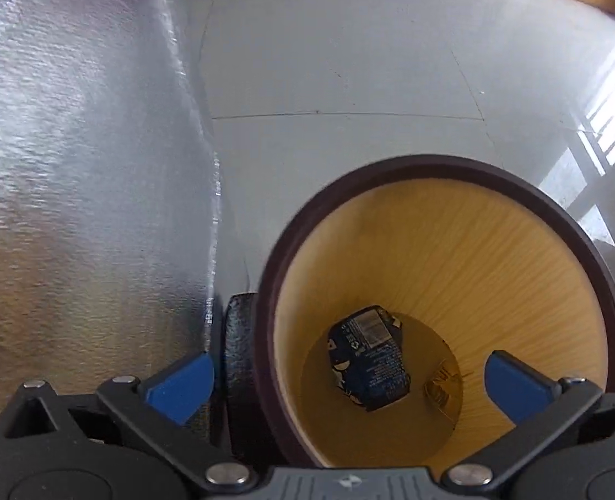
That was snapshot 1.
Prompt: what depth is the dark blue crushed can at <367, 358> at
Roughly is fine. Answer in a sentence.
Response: Its depth is about 43 cm.

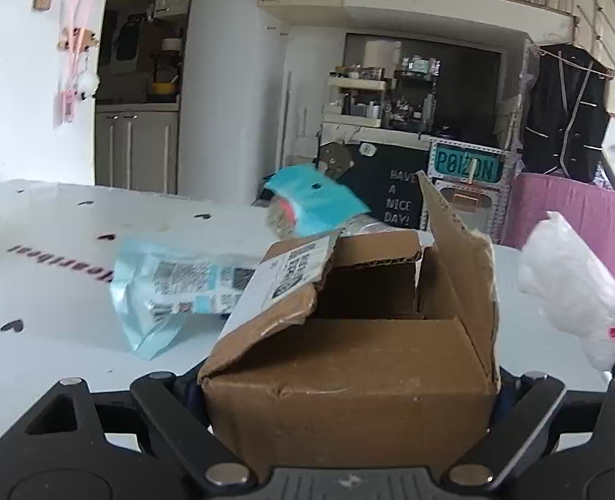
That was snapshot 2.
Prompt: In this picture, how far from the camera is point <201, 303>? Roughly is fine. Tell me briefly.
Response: Maybe 30 cm.

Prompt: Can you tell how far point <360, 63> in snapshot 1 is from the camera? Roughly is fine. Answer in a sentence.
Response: Point <360, 63> in snapshot 1 sits about 111 cm away.

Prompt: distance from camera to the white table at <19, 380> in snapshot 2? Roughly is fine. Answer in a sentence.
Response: I'd estimate 24 cm.

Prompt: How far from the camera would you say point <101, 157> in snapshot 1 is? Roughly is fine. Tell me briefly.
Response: Close to 19 cm.

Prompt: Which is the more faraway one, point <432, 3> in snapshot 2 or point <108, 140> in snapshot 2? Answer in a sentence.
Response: Point <108, 140> in snapshot 2 is further away.

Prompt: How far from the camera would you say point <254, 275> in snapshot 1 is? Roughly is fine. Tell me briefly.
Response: 79 cm.

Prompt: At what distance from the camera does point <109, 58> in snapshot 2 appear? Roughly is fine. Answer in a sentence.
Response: It's roughly 289 cm from the lens.

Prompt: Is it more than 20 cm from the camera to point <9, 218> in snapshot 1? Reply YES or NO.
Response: NO.

